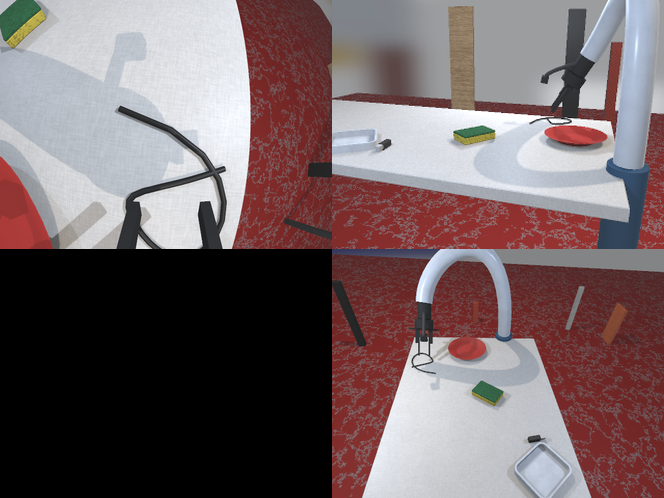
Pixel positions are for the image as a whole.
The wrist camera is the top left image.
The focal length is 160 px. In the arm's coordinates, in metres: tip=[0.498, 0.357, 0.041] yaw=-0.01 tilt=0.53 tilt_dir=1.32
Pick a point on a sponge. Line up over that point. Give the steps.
Sponge: at (22, 23)
Where the gripper would land: (162, 192)
Gap right in the picture ~ -0.198 m
Gap up in the picture ~ 0.193 m
Picture right, in the arm's axes = (cos(yaw), sin(yaw)) = (cos(-0.01), sin(-0.01)) = (1.000, -0.010)
Picture up, in the arm's axes = (-sin(yaw), cos(yaw)) = (0.010, 1.000)
Move = gap right * picture right + gap up * picture up = -0.198 * (1.000, -0.010) + 0.193 * (0.010, 1.000) = (-0.196, 0.195) m
Target = tip + move = (0.498, 0.357) + (-0.196, 0.195) = (0.302, 0.552) m
Distance to move = sqrt((-0.196)**2 + 0.195**2) = 0.276 m
Lined up before the move (within 0.02 m)? 0.276 >= 0.02, so no
